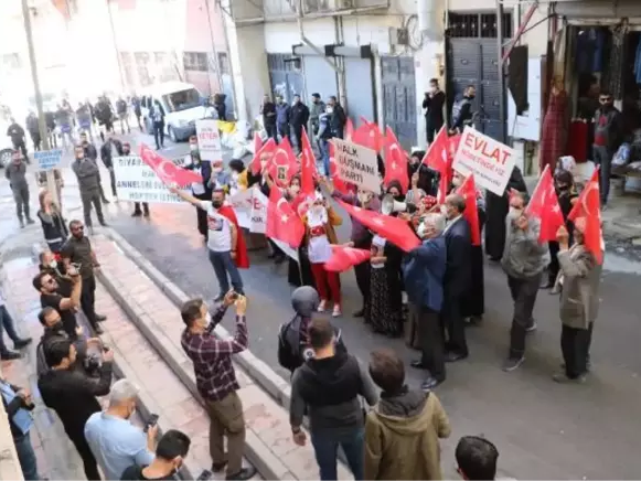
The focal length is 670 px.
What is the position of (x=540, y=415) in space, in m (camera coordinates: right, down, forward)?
(1.96, 1.56, 6.02)

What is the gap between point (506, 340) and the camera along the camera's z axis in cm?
739

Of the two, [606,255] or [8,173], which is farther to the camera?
[8,173]

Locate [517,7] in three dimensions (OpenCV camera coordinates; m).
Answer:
(3.61, -4.26, 12.34)

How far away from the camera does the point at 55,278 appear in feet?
24.5

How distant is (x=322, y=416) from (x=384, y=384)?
35.5 inches

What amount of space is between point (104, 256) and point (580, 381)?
8532 mm

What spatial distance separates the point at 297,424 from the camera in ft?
15.0

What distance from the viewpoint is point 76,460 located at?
21.4 ft

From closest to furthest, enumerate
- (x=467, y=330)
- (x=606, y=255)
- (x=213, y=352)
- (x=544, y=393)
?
1. (x=213, y=352)
2. (x=544, y=393)
3. (x=467, y=330)
4. (x=606, y=255)

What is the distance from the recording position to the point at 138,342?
858cm

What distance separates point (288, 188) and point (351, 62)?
10.0m

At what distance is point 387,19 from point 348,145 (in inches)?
338

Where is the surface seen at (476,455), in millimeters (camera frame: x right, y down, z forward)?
(753, 1039, 3267)

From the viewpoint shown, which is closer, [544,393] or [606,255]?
[544,393]

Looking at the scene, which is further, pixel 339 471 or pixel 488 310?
pixel 488 310

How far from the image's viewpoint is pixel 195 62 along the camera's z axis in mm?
27876

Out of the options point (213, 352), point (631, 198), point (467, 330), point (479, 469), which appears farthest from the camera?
point (631, 198)

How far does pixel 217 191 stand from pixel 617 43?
283 inches

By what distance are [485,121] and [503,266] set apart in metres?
7.98

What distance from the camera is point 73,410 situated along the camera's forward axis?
5098 millimetres

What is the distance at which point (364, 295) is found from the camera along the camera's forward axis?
8054 mm

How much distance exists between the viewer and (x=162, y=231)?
13.4 metres
